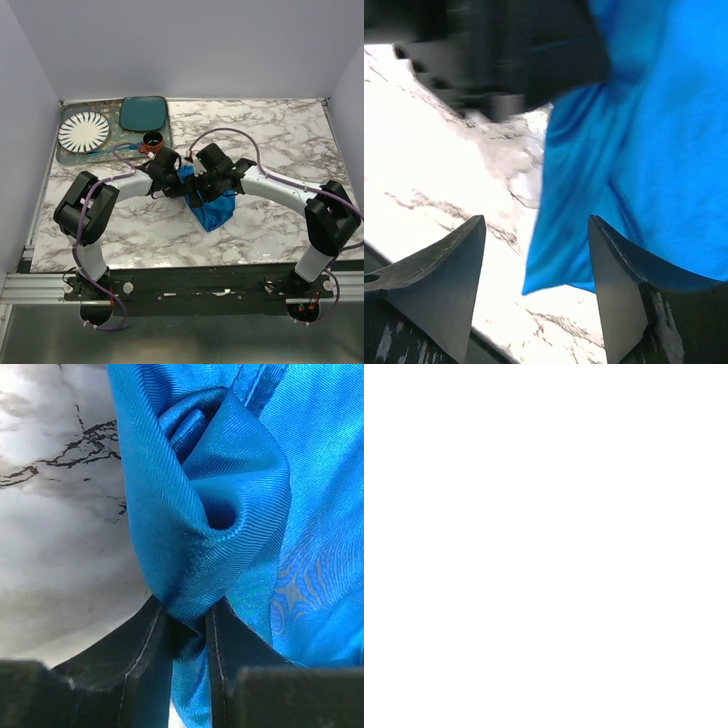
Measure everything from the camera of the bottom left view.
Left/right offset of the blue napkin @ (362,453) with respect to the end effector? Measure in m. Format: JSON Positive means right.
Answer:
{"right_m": 0.073}
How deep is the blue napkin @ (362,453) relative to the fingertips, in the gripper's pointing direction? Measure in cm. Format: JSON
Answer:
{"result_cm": 6.1}
